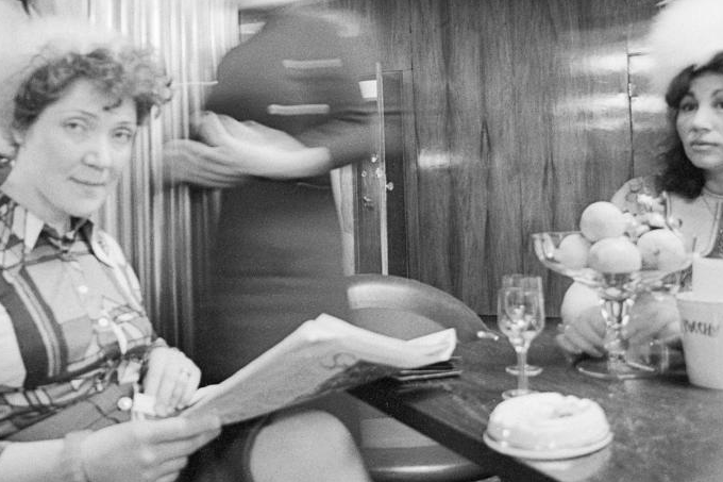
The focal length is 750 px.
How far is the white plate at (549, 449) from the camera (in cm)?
81.4
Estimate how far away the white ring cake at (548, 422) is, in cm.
84.1
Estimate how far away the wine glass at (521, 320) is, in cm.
112.8
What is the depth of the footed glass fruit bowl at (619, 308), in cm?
121.1
